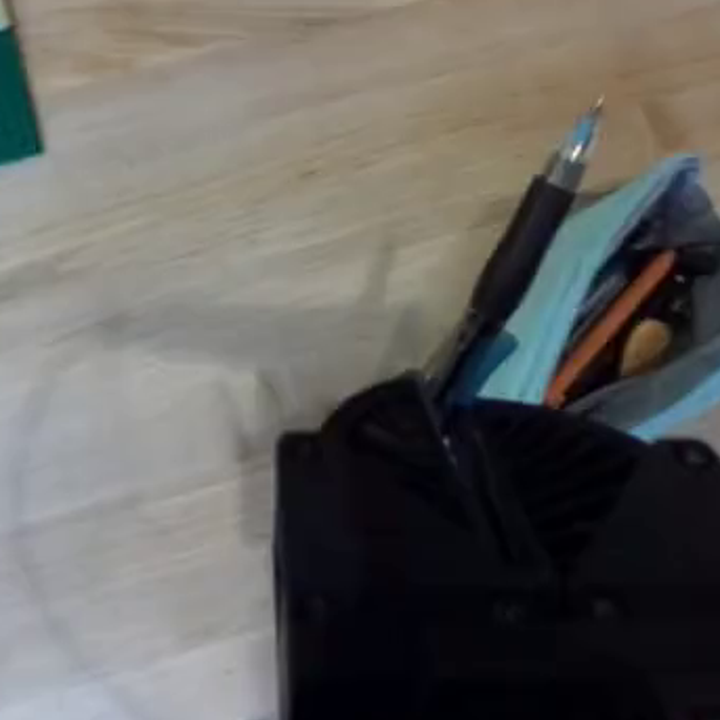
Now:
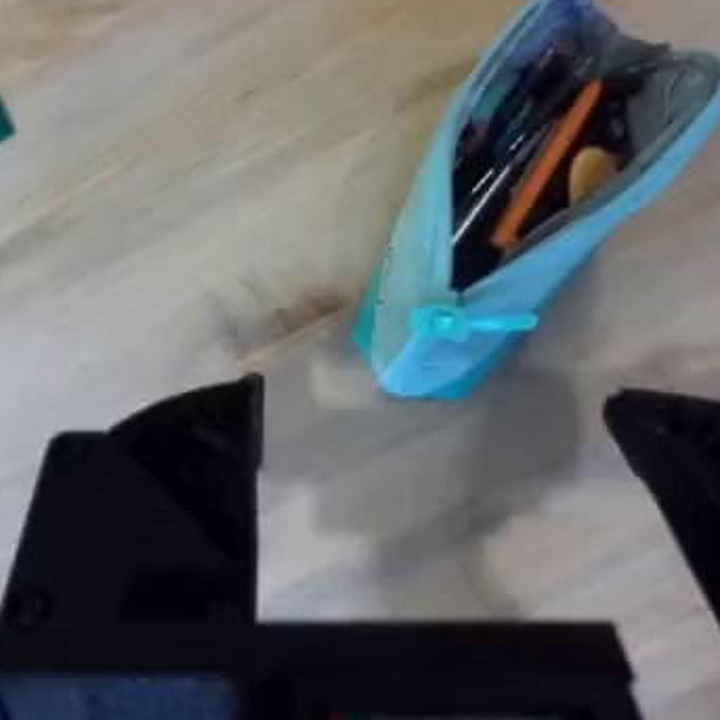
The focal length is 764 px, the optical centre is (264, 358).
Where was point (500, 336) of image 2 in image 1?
hidden
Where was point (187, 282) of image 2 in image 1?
[204, 363]
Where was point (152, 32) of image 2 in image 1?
[216, 81]
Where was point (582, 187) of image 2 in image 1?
[635, 361]
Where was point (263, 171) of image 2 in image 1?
[309, 260]
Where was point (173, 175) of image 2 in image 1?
[210, 242]
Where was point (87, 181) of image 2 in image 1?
[113, 227]
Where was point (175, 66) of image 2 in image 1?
[235, 124]
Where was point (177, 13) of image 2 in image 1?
[248, 67]
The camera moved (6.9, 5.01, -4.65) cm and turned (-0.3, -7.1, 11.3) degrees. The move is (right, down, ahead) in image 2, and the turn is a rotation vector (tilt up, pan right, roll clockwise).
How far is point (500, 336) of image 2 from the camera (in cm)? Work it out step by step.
Same point in image 1: hidden, so can't triangulate
Depth by eye ~ 41.2 cm
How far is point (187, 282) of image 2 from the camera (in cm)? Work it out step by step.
Same point in image 1: (204, 363)
Lens distortion: small
Without the rotation = (204, 363) rotated by (0.3, 7.1, -11.3) degrees = (300, 361)
Shift in x = 300 - 187 = 113 px
Pixels from centre = 300 - 264 = 36 px
Depth = (focal length * move right - pixels from centre * move ahead) / shift = (764 * 6.9 - 36 * (-4.65)) / 113 = (5271.6 - (-167.4)) / 113 = 5439 / 113 = 48.1 cm
